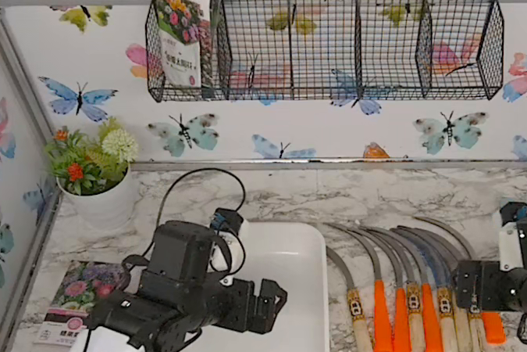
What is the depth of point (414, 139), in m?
1.25
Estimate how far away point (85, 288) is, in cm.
104.0
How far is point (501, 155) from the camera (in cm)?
127.4
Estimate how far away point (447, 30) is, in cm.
99.2
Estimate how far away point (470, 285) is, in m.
0.80
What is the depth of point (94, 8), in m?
1.00
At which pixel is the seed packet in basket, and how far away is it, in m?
(184, 12), 0.889 m
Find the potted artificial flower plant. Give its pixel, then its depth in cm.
(94, 172), 102.6 cm
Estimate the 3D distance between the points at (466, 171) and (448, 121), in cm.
11.1
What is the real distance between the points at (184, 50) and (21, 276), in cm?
55.0
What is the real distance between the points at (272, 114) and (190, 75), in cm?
28.2
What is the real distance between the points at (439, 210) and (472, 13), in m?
0.37
